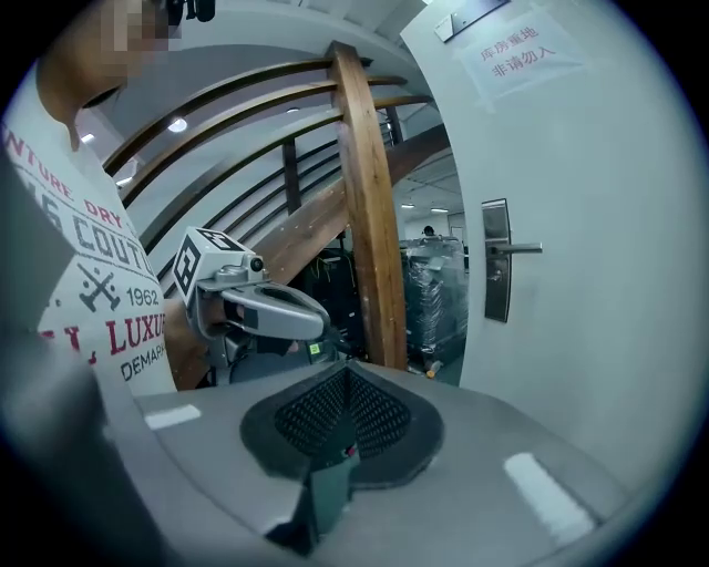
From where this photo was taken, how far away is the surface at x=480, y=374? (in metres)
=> Maybe 0.471 m.
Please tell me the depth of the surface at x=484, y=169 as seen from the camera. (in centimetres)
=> 34.9 cm.
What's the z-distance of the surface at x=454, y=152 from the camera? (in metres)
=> Somewhere near 0.406 m.
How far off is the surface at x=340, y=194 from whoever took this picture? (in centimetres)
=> The surface at x=340, y=194 sits about 73.0 cm away.
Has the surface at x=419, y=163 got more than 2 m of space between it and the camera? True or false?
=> False.
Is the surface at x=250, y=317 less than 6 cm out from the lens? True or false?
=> False.
